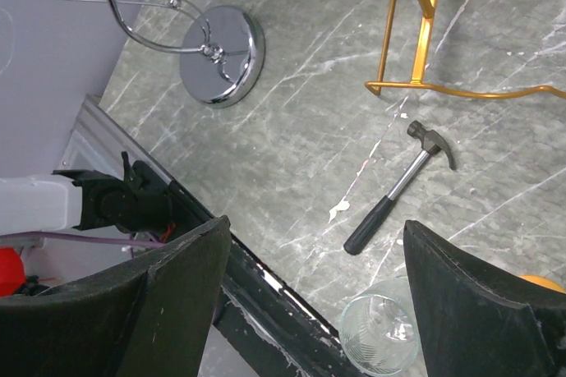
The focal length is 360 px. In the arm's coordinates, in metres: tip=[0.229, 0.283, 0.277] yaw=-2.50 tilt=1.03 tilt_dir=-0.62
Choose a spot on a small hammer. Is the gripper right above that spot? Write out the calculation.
Small hammer: at (434, 144)
Spot straight below the gripper: (436, 218)
Error right in the picture ≈ 0.003 m
Error up in the picture ≈ 0.078 m
Picture right, in the arm's axes = (cos(yaw), sin(yaw)) = (cos(-2.50), sin(-2.50)) = (-0.801, -0.598)
Picture up, in the arm's axes = (-sin(yaw), cos(yaw)) = (0.598, -0.801)
Move = error right · picture right + error up · picture up = 0.003 · (-0.801, -0.598) + 0.078 · (0.598, -0.801) = (0.044, -0.064) m
Target = tip + move = (0.229, 0.283) + (0.044, -0.064) = (0.273, 0.219) m
Distance to move = √(0.044² + (-0.064)²) = 0.078 m
Lined up (within 0.02 m)? 0.078 ≥ 0.02, so no
